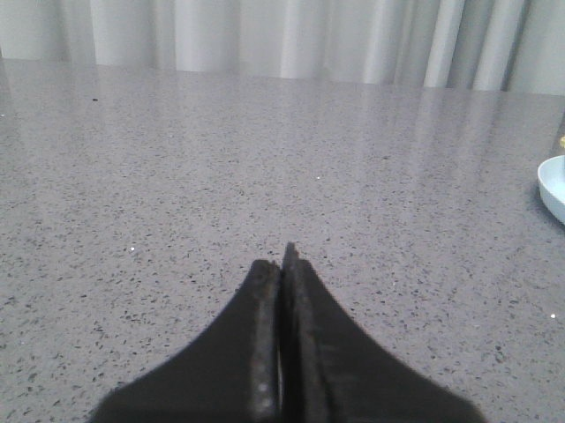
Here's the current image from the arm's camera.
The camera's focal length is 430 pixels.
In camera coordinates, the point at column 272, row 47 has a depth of 706 millimetres.
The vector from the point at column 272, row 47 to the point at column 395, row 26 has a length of 197 millimetres.
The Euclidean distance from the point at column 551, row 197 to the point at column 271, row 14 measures 515 millimetres.
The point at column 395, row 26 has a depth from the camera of 685 millimetres.
